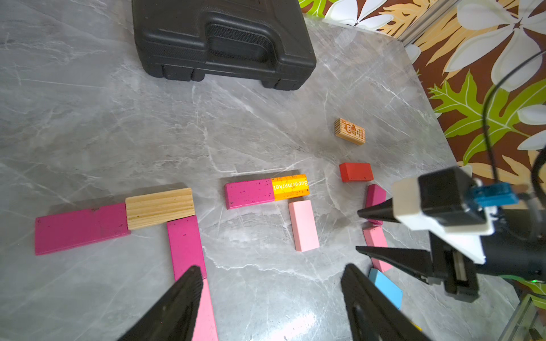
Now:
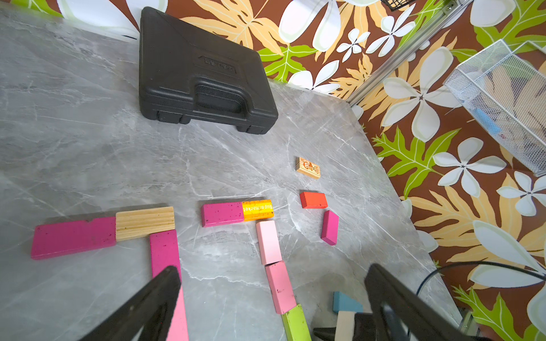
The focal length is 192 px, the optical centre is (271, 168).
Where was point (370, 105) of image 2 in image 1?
[431, 43]
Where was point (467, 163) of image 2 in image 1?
out of view
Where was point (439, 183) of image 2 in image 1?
[520, 147]
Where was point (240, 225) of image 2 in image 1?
[270, 205]
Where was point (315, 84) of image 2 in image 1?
[360, 18]
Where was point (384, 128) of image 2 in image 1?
[448, 74]
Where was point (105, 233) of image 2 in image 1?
[115, 223]
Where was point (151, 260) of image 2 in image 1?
[171, 251]
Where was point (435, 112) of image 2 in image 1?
[537, 46]
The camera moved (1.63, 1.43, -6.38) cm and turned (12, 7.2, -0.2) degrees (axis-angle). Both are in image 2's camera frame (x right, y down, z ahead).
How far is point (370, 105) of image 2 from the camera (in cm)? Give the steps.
In image 1: (431, 43)
Lens distortion: small, but non-square pixels can throw off triangulation
Depth ~ 77.1 cm
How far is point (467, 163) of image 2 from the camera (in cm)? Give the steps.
In image 1: out of view, so can't triangulate
Depth ~ 54.2 cm
